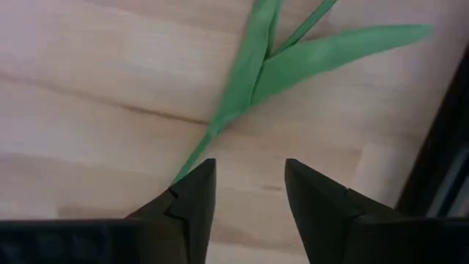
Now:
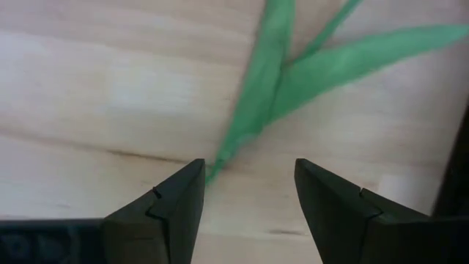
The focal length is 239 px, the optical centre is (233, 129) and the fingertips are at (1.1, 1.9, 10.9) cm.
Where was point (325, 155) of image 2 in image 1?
[314, 123]
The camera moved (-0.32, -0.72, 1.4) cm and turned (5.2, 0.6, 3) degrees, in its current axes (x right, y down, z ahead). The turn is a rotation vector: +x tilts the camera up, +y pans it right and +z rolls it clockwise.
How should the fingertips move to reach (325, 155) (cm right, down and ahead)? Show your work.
Same point in image 1: (314, 123)
Lens distortion: small
With the camera's turn undone = (314, 123) rotated by (-5.2, -0.6, -3) degrees = (311, 141)
Parallax in x = 311 - 325 = -14 px
Pixels from centre = 311 - 233 = 78 px
Depth = (focal length * move right - pixels from centre * move ahead) / parallax = (239 * (-0.32) - 78 * 1.4) / (-14) = (-76.48 - 109.2) / (-14) = -185.68 / (-14) = 13.3 cm
Right of the camera = (x - centre x) * depth / focal length = (325 - 233) * 13.3 / 239 = 5.1 cm
Down from the camera = (y - centre y) * depth / focal length = (155 - 129) * 13.3 / 239 = 1.4 cm
From the fingertips = (right, down, depth) - fingertips = (5.1, 1.4, 13.3) - (1.1, 1.9, 10.9) = (4.0, -0.5, 2.4) cm
Between the fingers? no
